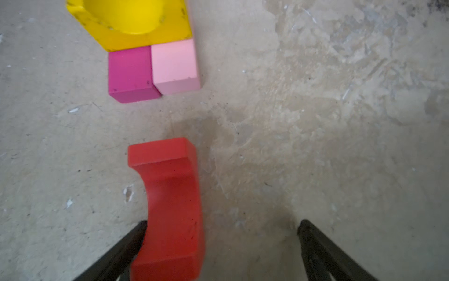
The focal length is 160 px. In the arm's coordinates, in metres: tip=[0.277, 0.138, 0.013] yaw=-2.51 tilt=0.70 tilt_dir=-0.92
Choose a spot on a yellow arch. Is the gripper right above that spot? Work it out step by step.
Yellow arch: at (135, 26)
Going straight down, the gripper lands at: (222, 227)
Error right in the picture ≈ -0.051 m
Error up in the picture ≈ 0.110 m
Picture right, in the arm's axes = (cos(yaw), sin(yaw)) = (cos(-2.51), sin(-2.51)) = (-0.807, -0.590)
Picture up, in the arm's axes = (-sin(yaw), cos(yaw)) = (0.590, -0.807)
Move = error right · picture right + error up · picture up = -0.051 · (-0.807, -0.590) + 0.110 · (0.590, -0.807) = (0.106, -0.059) m
New position = tip + move = (0.277, 0.138) + (0.106, -0.059) = (0.383, 0.079) m
Distance to move = √(0.106² + (-0.059)²) = 0.121 m
Lined up (within 0.02 m)? 0.121 ≥ 0.02, so no
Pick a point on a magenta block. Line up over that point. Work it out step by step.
Magenta block: at (131, 72)
Going straight down, the gripper lands at: (222, 227)
Error right in the picture ≈ -0.059 m
Error up in the picture ≈ 0.090 m
Picture right, in the arm's axes = (cos(yaw), sin(yaw)) = (cos(-2.51), sin(-2.51)) = (-0.807, -0.590)
Picture up, in the arm's axes = (-sin(yaw), cos(yaw)) = (0.590, -0.807)
Move = error right · picture right + error up · picture up = -0.059 · (-0.807, -0.590) + 0.090 · (0.590, -0.807) = (0.101, -0.038) m
New position = tip + move = (0.277, 0.138) + (0.101, -0.038) = (0.378, 0.100) m
Distance to move = √(0.101² + (-0.038)²) = 0.108 m
Lined up before moving (within 0.02 m)? 0.108 ≥ 0.02, so no
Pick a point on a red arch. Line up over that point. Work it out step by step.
Red arch: at (170, 194)
Going straight down, the gripper lands at: (222, 227)
Error right in the picture ≈ -0.029 m
Error up in the picture ≈ 0.020 m
Picture right, in the arm's axes = (cos(yaw), sin(yaw)) = (cos(-2.51), sin(-2.51)) = (-0.807, -0.590)
Picture up, in the arm's axes = (-sin(yaw), cos(yaw)) = (0.590, -0.807)
Move = error right · picture right + error up · picture up = -0.029 · (-0.807, -0.590) + 0.020 · (0.590, -0.807) = (0.035, 0.001) m
New position = tip + move = (0.277, 0.138) + (0.035, 0.001) = (0.312, 0.139) m
Distance to move = √(0.035² + 0.001²) = 0.035 m
Lined up before moving (within 0.02 m)? 0.035 ≥ 0.02, so no
